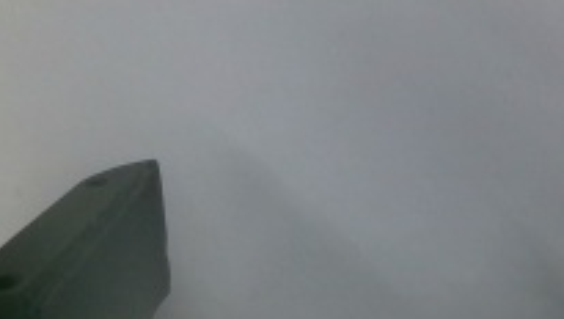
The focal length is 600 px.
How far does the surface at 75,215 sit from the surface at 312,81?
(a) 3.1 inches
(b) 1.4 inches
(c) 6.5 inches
a
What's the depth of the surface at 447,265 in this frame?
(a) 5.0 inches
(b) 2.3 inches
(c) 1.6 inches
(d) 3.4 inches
a
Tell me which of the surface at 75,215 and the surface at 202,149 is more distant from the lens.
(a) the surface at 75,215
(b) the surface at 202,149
b
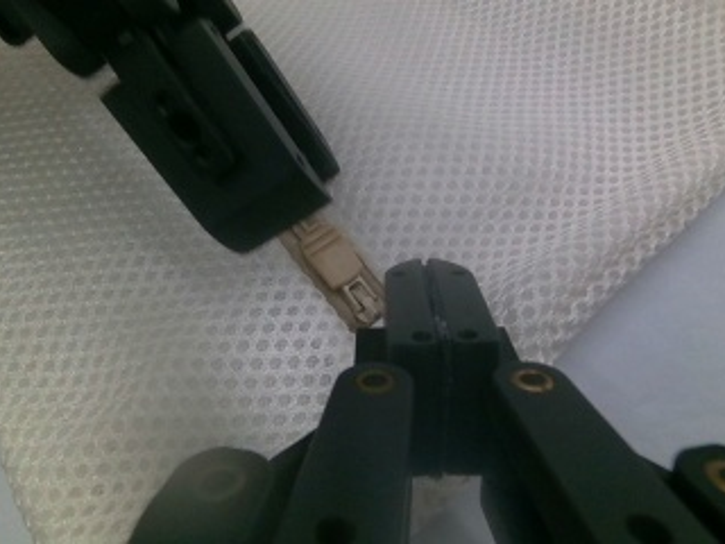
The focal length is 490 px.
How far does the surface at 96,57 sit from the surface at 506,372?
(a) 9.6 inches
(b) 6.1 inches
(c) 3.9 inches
c
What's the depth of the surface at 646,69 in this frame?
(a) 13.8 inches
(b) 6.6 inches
b
